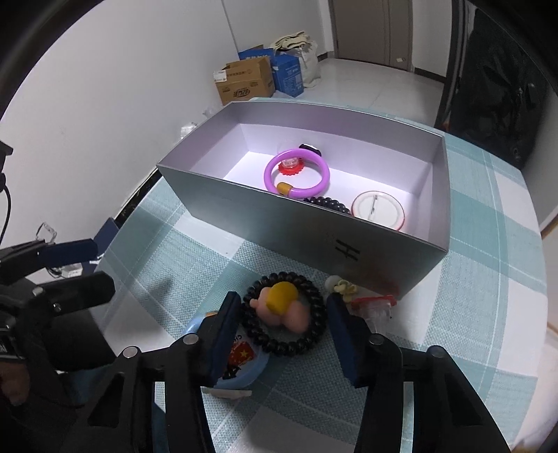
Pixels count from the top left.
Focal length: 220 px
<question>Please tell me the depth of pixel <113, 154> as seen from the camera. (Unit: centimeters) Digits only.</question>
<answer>64.8</answer>
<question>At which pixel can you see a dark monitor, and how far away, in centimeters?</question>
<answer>not visible</answer>
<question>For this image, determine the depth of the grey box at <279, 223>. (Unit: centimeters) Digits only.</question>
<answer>11.1</answer>
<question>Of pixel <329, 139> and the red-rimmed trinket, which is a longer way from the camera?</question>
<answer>red-rimmed trinket</answer>
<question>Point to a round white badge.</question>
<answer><378, 211></answer>
